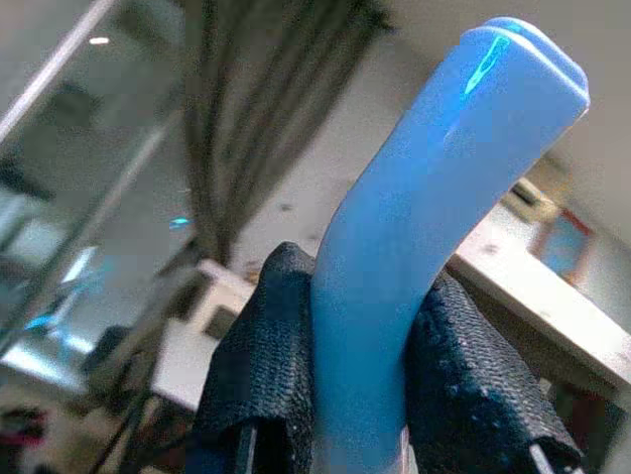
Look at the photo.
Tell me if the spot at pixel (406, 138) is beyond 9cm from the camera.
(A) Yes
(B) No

(B)

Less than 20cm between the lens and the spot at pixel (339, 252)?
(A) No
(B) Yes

(B)

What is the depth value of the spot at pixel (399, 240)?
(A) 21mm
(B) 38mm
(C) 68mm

(C)

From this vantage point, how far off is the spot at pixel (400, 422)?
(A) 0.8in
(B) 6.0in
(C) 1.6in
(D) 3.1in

(D)

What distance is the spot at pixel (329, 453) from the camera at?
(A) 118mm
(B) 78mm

(B)

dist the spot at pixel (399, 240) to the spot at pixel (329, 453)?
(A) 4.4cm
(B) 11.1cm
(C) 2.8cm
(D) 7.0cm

(A)

